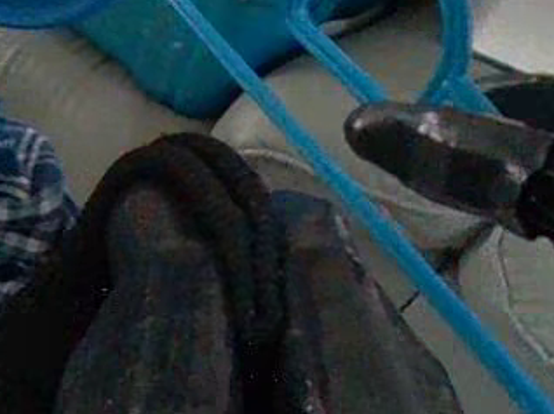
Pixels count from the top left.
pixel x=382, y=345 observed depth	6.8 centimetres.
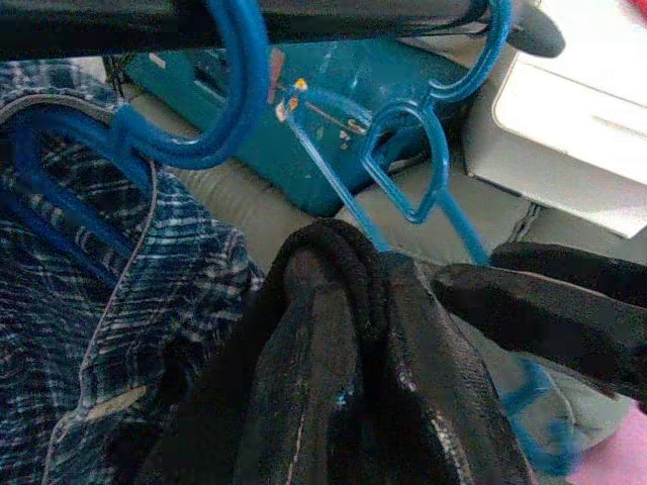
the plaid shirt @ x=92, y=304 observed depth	21.5 centimetres.
